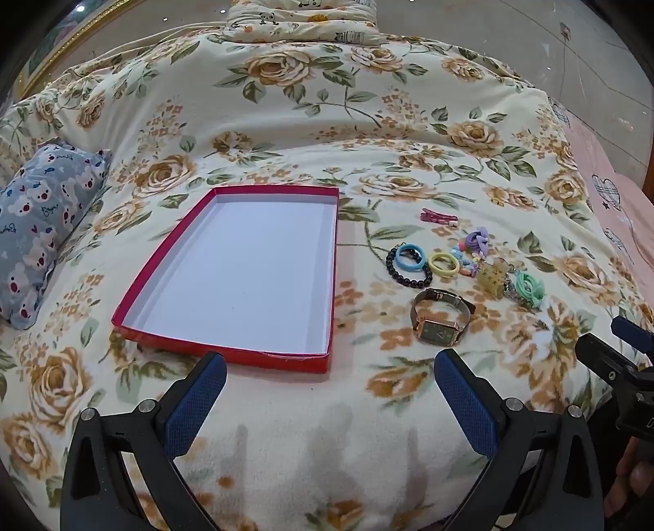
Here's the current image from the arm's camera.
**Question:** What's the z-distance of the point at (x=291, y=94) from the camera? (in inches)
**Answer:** 19.5 inches

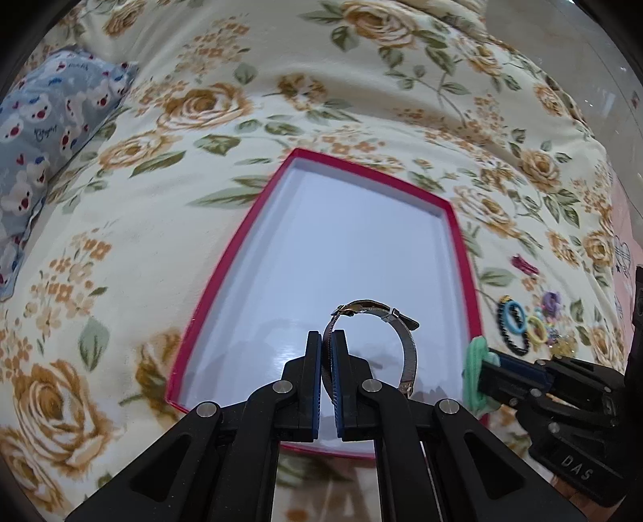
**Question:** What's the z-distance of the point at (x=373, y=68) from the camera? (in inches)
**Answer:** 14.2 inches

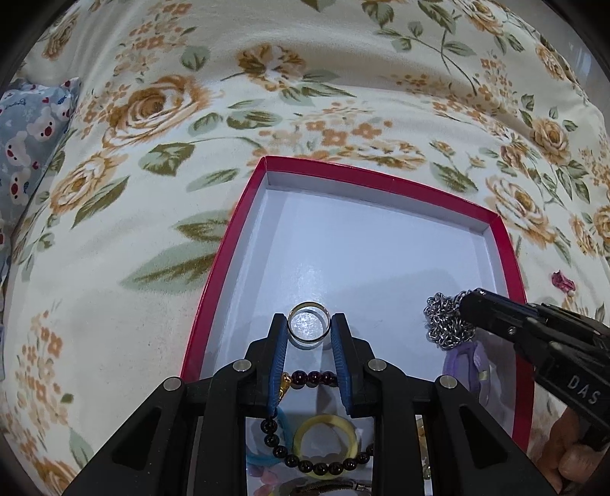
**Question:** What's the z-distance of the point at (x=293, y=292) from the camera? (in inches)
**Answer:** 5.5 inches

